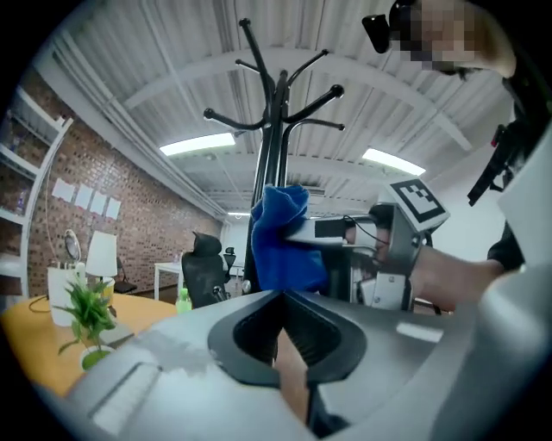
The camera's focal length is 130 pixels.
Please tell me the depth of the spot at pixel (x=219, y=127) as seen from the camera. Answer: Approx. 166.1 cm.
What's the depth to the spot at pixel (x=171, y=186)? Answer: Approx. 241.7 cm.
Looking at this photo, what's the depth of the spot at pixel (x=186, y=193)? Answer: Approx. 297.3 cm.
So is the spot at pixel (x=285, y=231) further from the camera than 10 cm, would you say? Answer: Yes.
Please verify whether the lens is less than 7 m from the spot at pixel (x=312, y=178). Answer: Yes.
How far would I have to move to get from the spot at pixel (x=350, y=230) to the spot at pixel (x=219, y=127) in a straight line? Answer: Approx. 244.6 cm.
